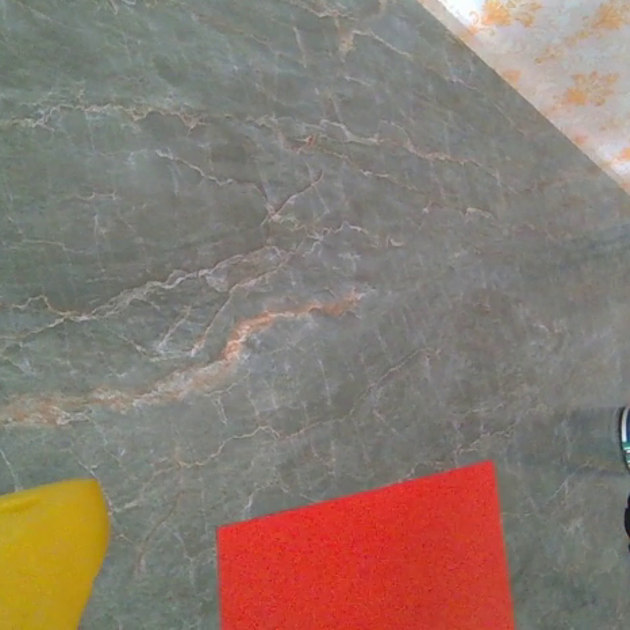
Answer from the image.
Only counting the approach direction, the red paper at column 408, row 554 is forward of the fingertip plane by 4.6 inches.
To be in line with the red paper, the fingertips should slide 0.9 inches to the right.
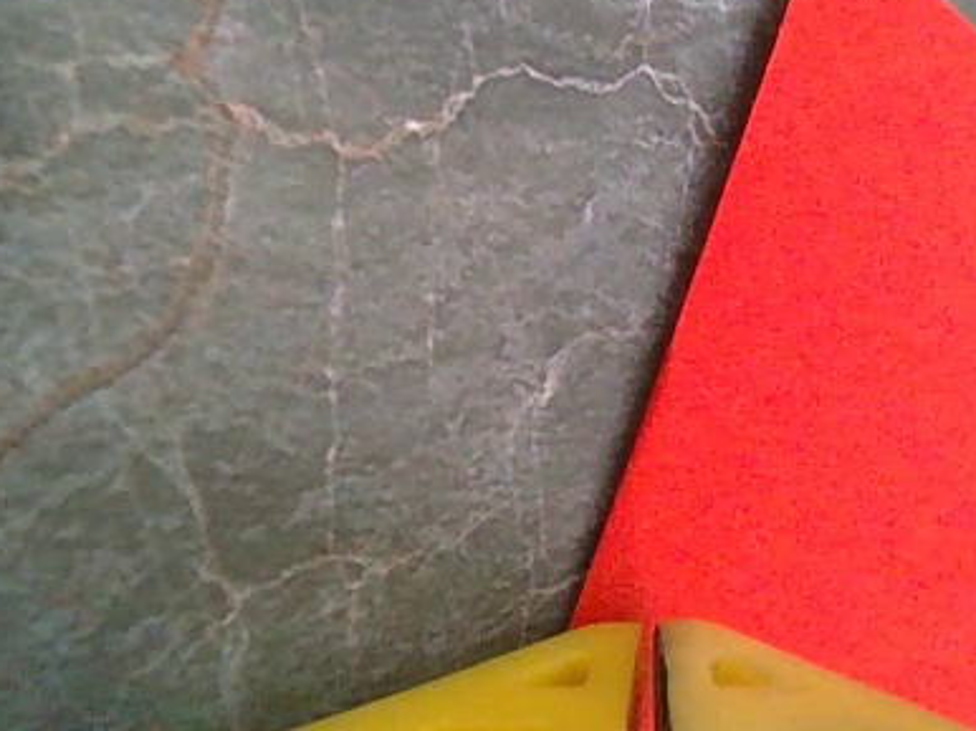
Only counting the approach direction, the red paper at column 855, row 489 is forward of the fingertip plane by 0.9 inches.
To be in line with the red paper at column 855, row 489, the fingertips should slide 1.0 inches to the right.
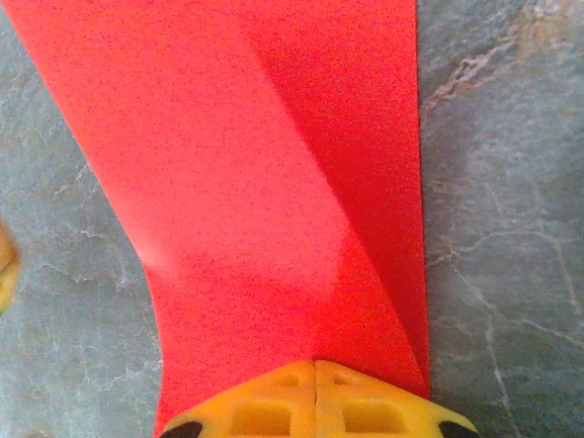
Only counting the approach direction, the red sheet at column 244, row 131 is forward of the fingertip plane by 1.1 inches.
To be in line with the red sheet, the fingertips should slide 0.7 inches to the left.
